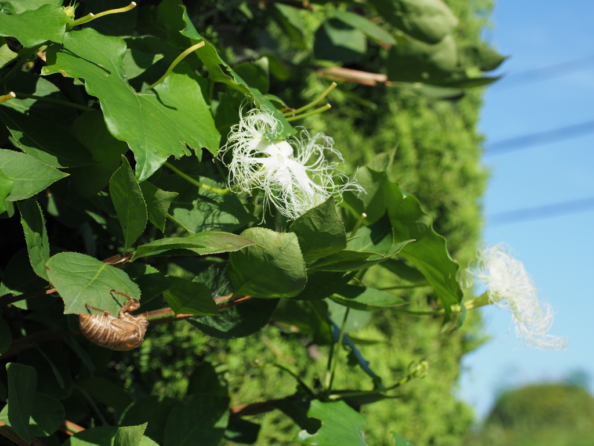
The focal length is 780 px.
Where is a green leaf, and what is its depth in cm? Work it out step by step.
Location: (134, 110)
Opposite edges: (52, 46), (214, 153)
Size in pixels = √((214 − 52)² + (153 − 46)²) = 194 px
Actual size ≈ 8.0 cm
Distance from the camera = focal length × actual size ÷ size in pixels = 780 × 8.0 ÷ 194 = 32.2 cm
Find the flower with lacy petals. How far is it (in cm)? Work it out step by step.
Location: (283, 165)
Opposite edges: (227, 140), (361, 192)
Size in pixels = √((361 − 227)² + (192 − 140)²) = 144 px
Actual size ≈ 6.5 cm
Distance from the camera = focal length × actual size ÷ size in pixels = 780 × 6.5 ÷ 144 = 35.2 cm
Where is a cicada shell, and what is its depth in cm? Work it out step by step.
Location: (115, 326)
Opposite edges: (80, 328), (148, 324)
Size in pixels = √((148 − 80)² + (328 − 324)²) = 68 px
Actual size ≈ 2.5 cm
Distance from the camera = focal length × actual size ÷ size in pixels = 780 × 2.5 ÷ 68 = 28.7 cm
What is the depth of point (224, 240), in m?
0.298
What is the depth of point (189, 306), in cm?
33.5
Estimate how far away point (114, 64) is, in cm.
33.3
